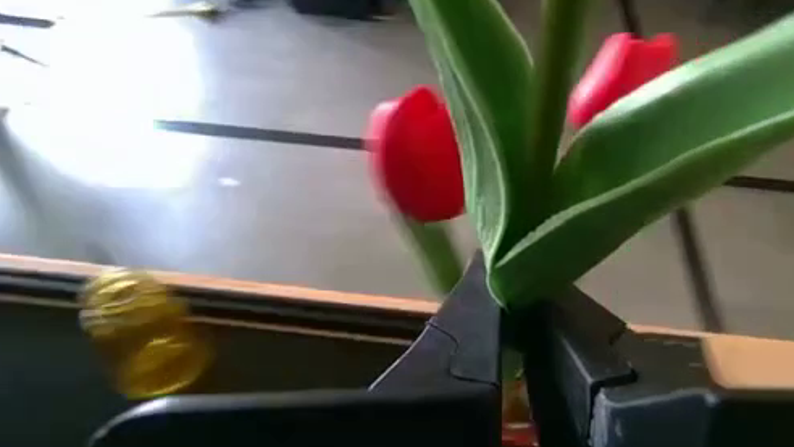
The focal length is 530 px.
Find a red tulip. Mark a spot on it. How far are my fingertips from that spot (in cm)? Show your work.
Where the fingertips would meet: at (524, 283), depth ≈ 10.9 cm
Red tulip: at (410, 137), depth ≈ 17.5 cm
Forward = object depth - fingertip depth = 17.5 - 10.9 = 6.6 cm
Right of the fingertips ≈ -3.2 cm
Down from the fingertips ≈ -3.7 cm
Straight-line distance = √(forward² + right² + down²) = √(6.6² + (-3.2)² + (-3.7)²) = 8.2 cm
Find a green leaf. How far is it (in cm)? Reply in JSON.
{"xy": [697, 123], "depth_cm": 8.7}
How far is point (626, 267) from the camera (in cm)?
169.7
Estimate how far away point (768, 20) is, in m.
3.094
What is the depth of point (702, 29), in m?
2.968
